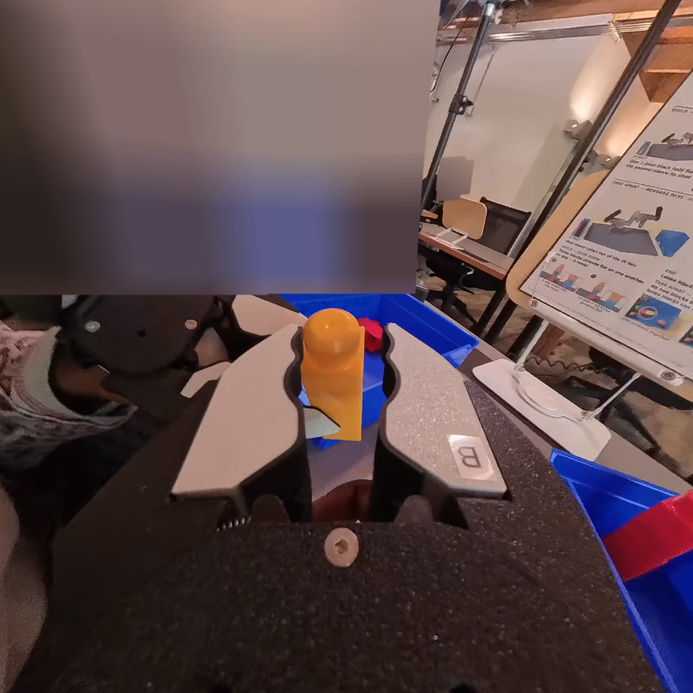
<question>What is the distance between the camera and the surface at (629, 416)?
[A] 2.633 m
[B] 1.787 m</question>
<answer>B</answer>
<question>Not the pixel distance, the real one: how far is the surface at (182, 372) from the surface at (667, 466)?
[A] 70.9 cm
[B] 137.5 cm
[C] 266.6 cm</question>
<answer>C</answer>
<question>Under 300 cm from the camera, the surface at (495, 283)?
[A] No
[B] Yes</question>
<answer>B</answer>
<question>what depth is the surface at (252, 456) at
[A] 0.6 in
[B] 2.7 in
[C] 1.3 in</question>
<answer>B</answer>
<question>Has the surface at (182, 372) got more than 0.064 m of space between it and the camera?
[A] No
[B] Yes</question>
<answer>B</answer>
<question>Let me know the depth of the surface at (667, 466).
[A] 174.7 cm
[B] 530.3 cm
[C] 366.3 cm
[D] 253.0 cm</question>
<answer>A</answer>
